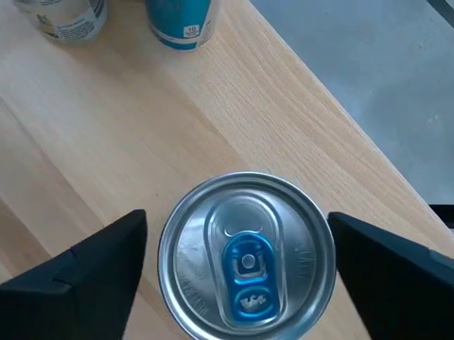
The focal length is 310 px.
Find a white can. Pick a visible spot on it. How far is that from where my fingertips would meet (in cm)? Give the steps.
Where the fingertips would meet: pixel (245, 221), depth ≈ 10.9 cm
White can: pixel (70, 20), depth ≈ 19.8 cm
Ahead = object depth - fingertip depth = 19.8 - 10.9 = 8.9 cm
Right of the fingertips ≈ -10.6 cm
Down from the fingertips ≈ -11.6 cm
Total distance = √(ahead² + right² + down²) = √(8.9² + (-10.6)² + (-11.6)²) = 18.1 cm
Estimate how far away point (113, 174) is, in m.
0.219
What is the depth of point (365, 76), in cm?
129.4
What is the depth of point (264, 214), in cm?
9.0
